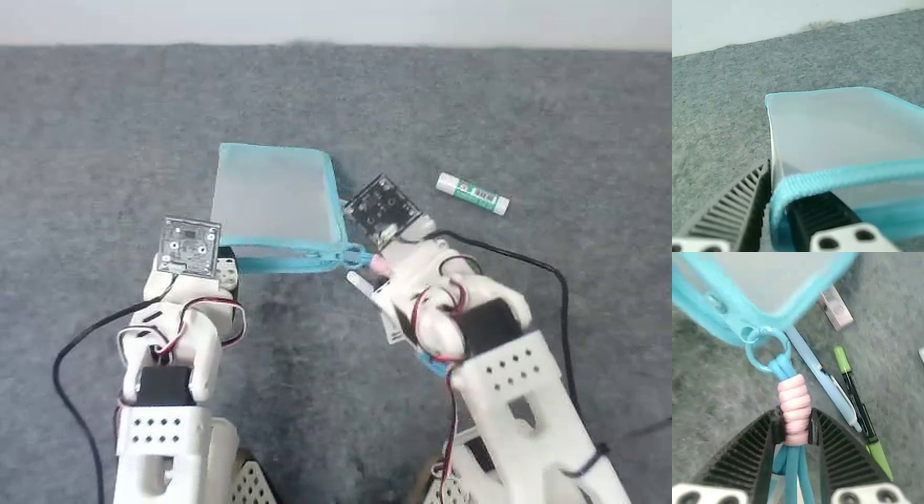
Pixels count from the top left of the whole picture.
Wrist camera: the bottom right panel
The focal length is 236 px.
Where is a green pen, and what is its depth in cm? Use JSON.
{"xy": [860, 405], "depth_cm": 23.0}
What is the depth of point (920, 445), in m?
0.241
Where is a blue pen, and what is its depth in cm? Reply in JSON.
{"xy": [823, 378], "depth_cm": 22.5}
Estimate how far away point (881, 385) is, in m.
0.244
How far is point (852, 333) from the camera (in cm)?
24.8
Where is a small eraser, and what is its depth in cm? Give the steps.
Position in the image: (837, 308)
Edges: (826, 313), (844, 303)
Size in the image = sqrt((844 - 826)^2 + (313 - 303)^2) = 21 px
Actual size: about 2.1 cm
Depth = focal length * actual size / size in the image = 236 * 2.1 / 21 = 23.6 cm
